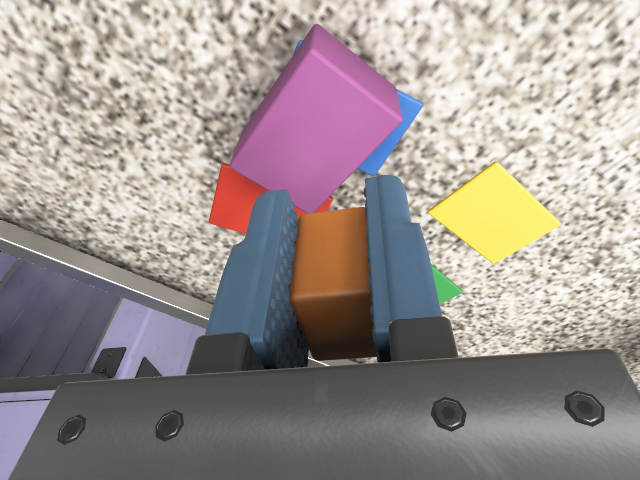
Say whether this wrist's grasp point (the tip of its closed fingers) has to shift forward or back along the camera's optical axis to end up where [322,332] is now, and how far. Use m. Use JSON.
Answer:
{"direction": "back", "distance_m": 0.018}

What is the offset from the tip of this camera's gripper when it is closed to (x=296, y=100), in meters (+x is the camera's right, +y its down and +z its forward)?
(-0.015, -0.056, 0.042)

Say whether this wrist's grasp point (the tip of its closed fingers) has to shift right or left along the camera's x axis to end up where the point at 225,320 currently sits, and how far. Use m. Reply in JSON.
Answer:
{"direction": "left", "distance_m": 0.026}

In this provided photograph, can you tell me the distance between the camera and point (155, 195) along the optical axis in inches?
10.25

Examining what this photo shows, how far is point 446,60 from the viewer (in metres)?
0.196

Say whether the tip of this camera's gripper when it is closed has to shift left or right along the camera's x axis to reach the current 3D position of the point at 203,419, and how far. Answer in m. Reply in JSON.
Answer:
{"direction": "left", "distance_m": 0.024}

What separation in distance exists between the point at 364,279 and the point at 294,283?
0.018 m

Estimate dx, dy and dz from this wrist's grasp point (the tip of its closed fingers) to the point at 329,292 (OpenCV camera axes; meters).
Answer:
(-0.003, 0.016, -0.029)

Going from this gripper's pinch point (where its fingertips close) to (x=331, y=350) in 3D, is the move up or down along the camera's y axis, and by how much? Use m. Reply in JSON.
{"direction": "down", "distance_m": 0.035}

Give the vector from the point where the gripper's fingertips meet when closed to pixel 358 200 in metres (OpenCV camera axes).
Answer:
(0.019, -0.022, 0.124)

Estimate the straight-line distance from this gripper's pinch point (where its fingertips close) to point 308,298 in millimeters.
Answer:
34

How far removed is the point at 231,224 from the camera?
270 millimetres

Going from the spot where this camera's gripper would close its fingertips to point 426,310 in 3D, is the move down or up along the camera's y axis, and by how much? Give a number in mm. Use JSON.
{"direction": "down", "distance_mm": 17}

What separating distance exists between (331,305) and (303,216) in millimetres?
33

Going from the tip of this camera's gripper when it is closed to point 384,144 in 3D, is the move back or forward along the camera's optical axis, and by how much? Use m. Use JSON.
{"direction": "forward", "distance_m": 0.093}

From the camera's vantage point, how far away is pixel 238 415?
0.064 meters

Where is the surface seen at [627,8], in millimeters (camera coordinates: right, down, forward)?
(133, -100, 177)

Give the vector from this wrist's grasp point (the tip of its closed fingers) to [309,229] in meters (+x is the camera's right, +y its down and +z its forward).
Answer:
(-0.008, 0.000, -0.011)

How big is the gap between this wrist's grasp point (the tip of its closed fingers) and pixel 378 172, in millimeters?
119

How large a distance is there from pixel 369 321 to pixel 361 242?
0.070 feet
